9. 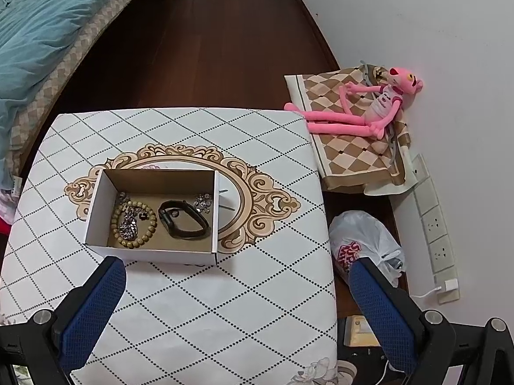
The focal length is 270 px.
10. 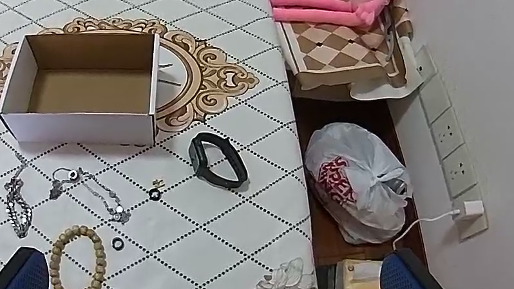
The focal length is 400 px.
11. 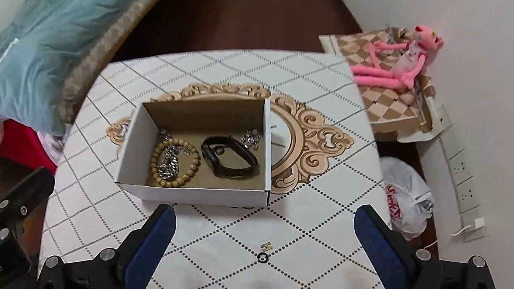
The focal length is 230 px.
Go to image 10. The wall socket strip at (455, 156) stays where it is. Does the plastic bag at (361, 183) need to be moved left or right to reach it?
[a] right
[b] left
a
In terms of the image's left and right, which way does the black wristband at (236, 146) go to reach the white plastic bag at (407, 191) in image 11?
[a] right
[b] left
a
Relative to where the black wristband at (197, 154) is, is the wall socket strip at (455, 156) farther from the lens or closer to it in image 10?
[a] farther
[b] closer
a
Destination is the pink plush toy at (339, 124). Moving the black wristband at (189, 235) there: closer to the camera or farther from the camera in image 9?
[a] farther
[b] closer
a
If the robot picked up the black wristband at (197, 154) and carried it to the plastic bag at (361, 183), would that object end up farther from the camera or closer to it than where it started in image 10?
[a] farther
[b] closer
a
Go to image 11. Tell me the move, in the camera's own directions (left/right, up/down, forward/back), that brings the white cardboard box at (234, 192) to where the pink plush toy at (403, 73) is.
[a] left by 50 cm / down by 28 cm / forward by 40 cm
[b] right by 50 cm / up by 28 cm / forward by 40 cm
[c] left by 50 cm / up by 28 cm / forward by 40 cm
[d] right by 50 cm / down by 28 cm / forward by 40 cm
b
